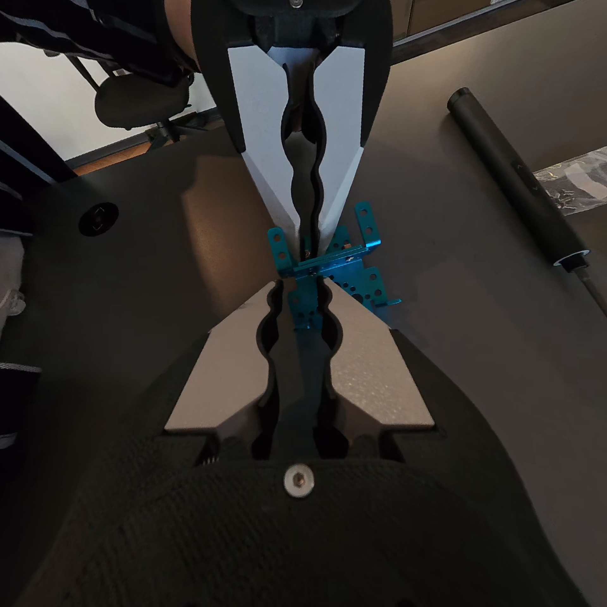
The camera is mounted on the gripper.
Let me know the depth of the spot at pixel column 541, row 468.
5 inches, roughly.

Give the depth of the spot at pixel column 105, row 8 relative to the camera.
Looks like 7 inches.

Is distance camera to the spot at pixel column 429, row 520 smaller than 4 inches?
Yep

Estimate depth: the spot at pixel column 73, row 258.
Looks like 8 inches.

